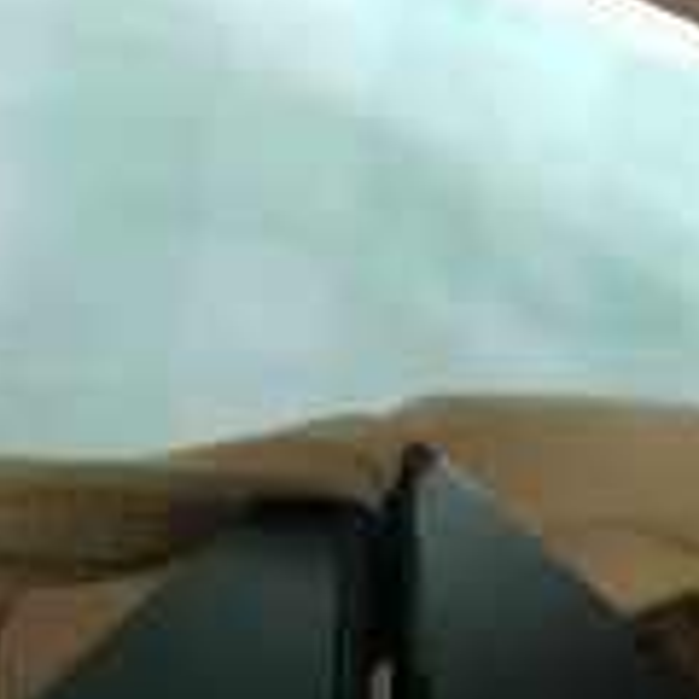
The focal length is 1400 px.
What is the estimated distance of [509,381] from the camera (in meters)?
0.347

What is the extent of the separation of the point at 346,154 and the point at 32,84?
0.076 m

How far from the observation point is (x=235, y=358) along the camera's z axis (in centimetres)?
30.4

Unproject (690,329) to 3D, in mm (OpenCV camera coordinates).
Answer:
(94, -6, 383)

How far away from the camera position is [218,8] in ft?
1.013

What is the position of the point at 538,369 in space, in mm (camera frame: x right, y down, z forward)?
(48, 5, 352)

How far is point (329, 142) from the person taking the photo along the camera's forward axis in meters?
0.322

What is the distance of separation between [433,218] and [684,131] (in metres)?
0.095

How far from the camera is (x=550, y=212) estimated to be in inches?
14.09

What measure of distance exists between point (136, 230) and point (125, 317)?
0.019 metres

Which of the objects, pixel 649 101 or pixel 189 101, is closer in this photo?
pixel 189 101

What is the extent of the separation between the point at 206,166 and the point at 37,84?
4.0 centimetres

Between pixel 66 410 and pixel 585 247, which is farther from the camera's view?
pixel 585 247

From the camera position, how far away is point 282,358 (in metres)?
0.311

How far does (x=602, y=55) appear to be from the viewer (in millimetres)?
374

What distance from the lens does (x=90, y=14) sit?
292 millimetres

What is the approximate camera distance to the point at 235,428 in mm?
303

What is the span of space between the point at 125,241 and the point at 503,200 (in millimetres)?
104

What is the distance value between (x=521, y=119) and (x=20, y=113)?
0.436ft

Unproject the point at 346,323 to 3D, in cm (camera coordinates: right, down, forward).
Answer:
(-0.1, -0.6, 32.1)

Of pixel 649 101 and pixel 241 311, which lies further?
pixel 649 101
